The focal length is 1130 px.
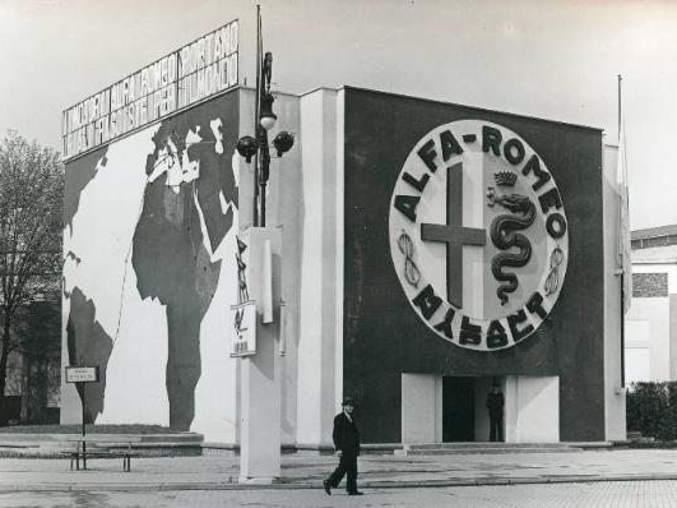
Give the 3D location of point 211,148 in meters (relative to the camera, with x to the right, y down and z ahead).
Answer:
(-3.45, -2.85, 30.53)

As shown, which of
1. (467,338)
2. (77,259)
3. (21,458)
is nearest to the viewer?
(21,458)

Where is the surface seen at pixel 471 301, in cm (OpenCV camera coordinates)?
(365, 131, 3102)

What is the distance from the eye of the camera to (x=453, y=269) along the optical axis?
30799mm

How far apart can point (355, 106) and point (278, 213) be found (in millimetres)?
3481

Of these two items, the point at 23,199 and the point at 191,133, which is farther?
the point at 23,199

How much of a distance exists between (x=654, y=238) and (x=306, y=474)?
42322 mm

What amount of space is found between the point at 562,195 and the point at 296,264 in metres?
8.71

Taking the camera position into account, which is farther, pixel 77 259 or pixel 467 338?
pixel 77 259

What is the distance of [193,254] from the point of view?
1228 inches

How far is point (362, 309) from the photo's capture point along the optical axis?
2933 centimetres

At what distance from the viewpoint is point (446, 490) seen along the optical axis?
1980 cm

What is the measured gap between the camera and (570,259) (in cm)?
3322

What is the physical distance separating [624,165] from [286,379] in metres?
12.7

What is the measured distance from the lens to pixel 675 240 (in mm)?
58479

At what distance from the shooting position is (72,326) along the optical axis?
37807mm

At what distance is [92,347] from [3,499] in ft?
63.9

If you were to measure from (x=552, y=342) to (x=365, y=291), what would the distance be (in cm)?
653

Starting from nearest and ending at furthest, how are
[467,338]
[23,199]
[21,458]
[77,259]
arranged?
1. [21,458]
2. [467,338]
3. [77,259]
4. [23,199]

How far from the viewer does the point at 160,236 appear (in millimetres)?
32778

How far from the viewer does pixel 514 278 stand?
3183 cm

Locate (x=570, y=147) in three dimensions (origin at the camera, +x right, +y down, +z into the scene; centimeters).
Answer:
(690, -317, 3357)

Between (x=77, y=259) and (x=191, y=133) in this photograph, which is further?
(x=77, y=259)
